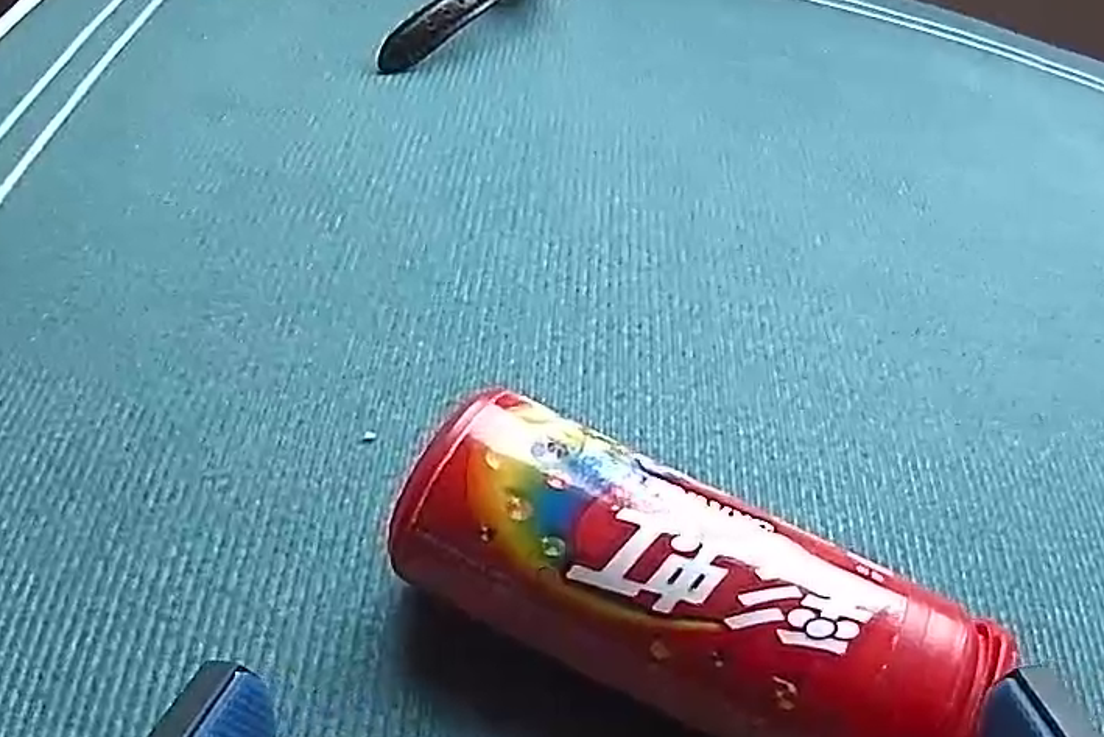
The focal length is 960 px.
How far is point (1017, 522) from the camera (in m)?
0.184
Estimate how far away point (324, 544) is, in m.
0.148
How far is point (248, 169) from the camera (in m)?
0.212
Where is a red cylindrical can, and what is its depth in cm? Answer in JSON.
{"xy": [665, 588], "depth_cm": 12.5}
